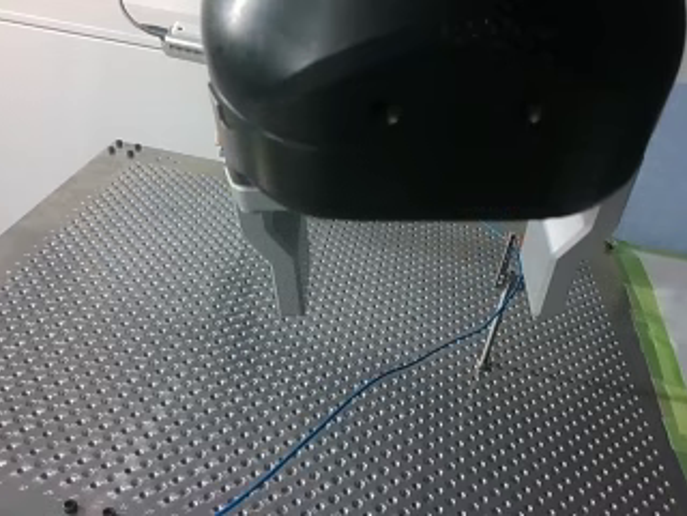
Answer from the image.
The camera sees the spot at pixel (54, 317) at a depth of 69 cm.
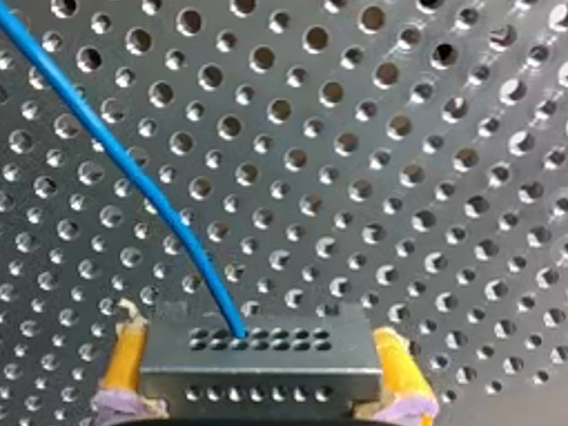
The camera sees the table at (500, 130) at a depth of 25 cm.
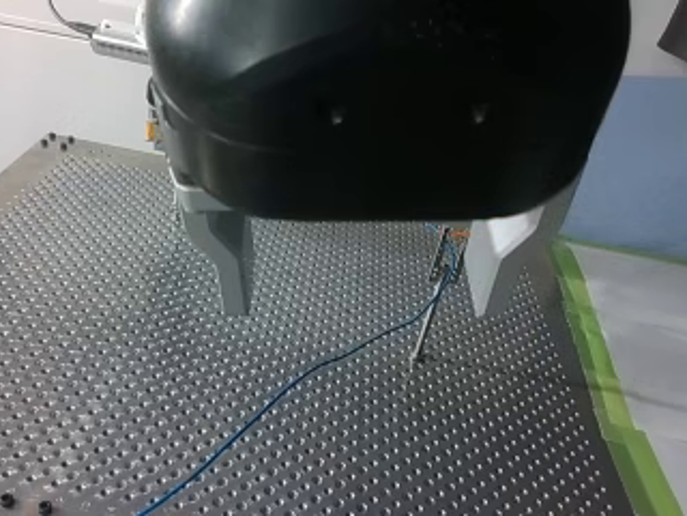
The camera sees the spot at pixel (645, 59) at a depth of 158 cm.
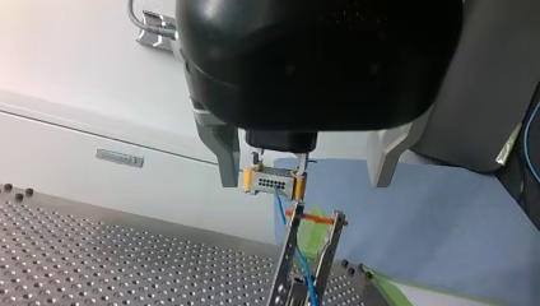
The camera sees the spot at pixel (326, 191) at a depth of 100 cm.
